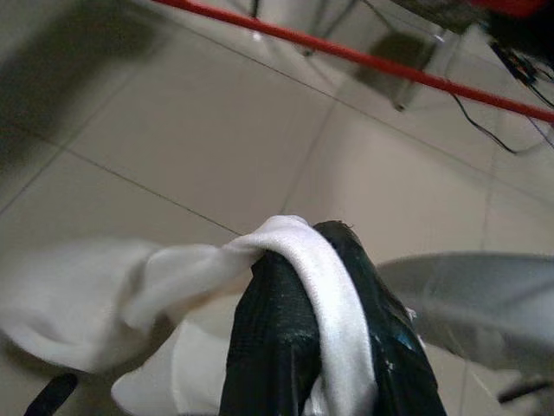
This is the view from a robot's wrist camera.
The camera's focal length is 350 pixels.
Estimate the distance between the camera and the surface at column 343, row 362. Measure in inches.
2.3 inches.
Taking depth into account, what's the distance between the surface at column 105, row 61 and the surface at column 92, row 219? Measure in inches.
18.5 inches.
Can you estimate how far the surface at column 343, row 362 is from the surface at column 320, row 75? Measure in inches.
47.2 inches.
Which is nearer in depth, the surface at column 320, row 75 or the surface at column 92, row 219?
The surface at column 92, row 219.
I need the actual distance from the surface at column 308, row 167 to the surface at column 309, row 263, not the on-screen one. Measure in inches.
36.9 inches.
